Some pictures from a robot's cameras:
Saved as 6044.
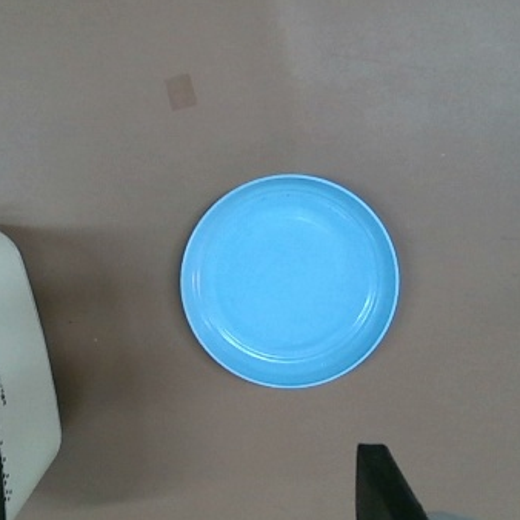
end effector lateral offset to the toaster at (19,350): 6.4 in left.
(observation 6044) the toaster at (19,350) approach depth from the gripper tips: 13.2 in.
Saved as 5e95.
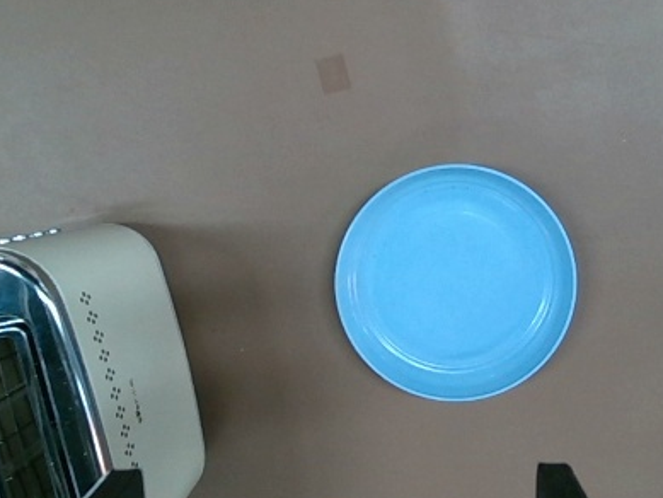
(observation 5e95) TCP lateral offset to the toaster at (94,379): 6.9 in left.
